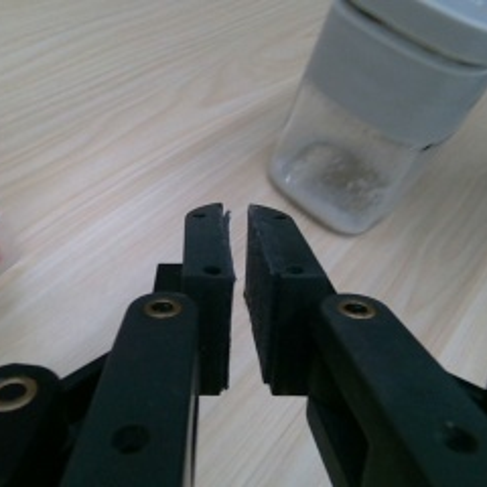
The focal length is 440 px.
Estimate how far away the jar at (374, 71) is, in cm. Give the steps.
Actual size ≈ 7.3 cm
Edges: (323, 31), (452, 133)
Size in pixels = √((452 - 323)² + (133 - 31)²) = 164 px
Depth = focal length · actual size / size in pixels = 440 · 7.3 / 164 = 19.6 cm
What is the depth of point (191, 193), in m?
0.246
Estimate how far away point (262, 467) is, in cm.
16.6
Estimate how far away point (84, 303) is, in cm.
19.4
